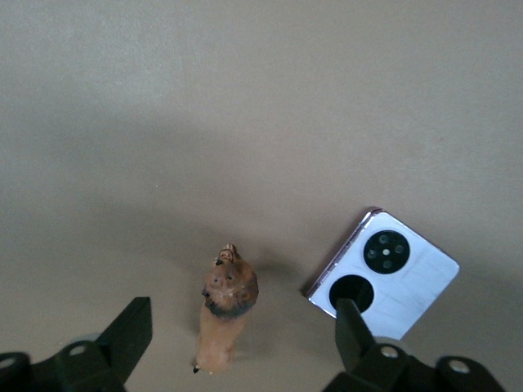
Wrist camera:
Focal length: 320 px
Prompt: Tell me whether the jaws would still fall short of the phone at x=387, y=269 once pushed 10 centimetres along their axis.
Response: no

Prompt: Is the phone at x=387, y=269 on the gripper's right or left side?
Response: The phone at x=387, y=269? right.

